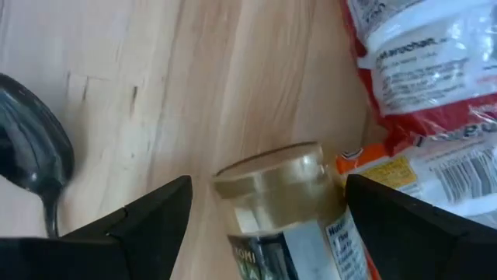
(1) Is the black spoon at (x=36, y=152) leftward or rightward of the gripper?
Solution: left
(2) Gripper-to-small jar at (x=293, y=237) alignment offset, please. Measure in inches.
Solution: 0.2 right and 0.4 down
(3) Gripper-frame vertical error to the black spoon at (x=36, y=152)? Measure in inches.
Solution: 0.4 up
